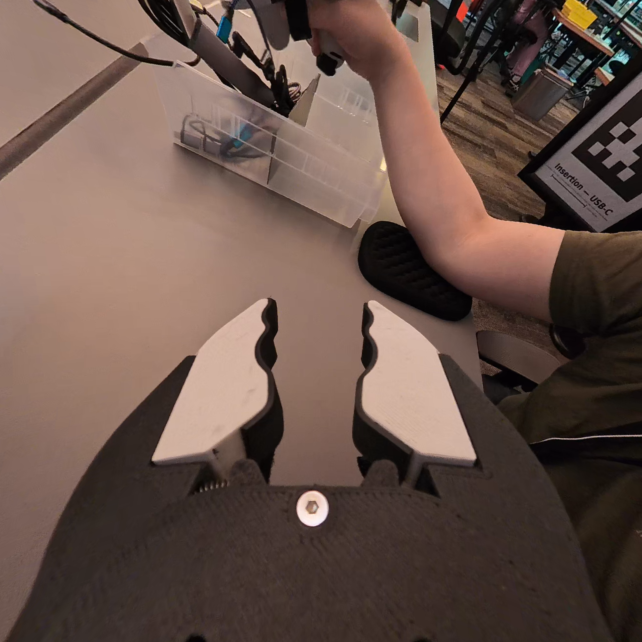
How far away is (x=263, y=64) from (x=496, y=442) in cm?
42.2

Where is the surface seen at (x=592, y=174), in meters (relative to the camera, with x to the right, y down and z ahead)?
(0.572, -0.309, 0.569)

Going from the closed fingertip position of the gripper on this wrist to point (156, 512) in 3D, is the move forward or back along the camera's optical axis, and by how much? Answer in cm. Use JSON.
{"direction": "back", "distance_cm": 9.1}

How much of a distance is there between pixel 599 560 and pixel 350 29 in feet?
2.012

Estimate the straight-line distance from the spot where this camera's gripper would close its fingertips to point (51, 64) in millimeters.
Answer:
512

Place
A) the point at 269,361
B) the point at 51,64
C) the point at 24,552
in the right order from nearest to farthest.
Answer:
the point at 269,361 → the point at 24,552 → the point at 51,64

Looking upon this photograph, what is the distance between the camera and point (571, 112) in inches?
151.29

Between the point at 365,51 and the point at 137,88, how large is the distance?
0.317 m

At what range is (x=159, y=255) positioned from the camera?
28.5 centimetres

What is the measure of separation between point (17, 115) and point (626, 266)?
681mm

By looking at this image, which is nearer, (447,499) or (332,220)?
(447,499)

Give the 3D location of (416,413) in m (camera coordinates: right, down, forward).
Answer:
(0.025, 0.025, 0.072)

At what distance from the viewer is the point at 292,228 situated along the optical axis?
14.33 inches

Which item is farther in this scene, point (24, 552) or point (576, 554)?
point (24, 552)

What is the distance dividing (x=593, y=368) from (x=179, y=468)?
45.2cm

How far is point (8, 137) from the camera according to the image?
28.5 cm

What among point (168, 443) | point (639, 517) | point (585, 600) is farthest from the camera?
point (639, 517)

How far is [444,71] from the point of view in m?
2.934

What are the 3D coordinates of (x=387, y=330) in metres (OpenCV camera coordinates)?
(0.026, 0.004, 0.103)

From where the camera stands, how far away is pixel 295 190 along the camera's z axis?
0.369 metres

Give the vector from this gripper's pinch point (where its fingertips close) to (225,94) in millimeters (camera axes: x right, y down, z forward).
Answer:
(-99, -228, 138)

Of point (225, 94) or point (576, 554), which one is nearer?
point (576, 554)

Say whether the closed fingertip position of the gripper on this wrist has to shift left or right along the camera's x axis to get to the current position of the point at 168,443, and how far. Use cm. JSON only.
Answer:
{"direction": "left", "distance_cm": 3.7}

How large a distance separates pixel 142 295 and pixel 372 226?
30.9 cm

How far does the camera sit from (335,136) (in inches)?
18.69

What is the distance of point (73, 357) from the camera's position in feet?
0.732

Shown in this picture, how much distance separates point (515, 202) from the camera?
2.189 metres
